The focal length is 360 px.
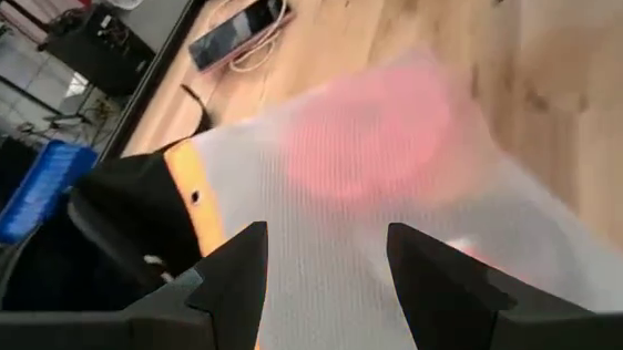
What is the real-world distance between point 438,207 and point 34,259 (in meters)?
0.321

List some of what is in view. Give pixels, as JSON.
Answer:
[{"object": "mesh", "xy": [384, 196]}]

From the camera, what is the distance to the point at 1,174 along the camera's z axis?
2.019 metres

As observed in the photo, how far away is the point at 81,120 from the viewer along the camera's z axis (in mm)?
2741

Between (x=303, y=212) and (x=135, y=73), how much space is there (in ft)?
8.222

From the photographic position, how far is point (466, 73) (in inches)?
12.16

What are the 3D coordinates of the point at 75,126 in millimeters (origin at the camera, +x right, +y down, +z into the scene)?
(-1865, -382, 2749)

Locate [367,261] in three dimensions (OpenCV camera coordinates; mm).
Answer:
(37, 59, 243)

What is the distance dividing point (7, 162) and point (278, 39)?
234.2 centimetres

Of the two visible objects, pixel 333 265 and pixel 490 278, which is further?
pixel 333 265

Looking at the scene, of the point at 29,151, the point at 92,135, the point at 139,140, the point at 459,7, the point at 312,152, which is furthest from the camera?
the point at 92,135

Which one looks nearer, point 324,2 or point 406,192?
point 406,192

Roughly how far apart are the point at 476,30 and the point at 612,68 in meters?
0.109

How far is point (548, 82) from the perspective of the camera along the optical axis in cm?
27.1

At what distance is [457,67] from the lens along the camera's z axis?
0.316 m

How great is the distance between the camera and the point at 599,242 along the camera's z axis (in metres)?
0.210

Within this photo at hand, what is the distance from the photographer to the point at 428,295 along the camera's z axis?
82mm

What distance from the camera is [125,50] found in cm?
227.0
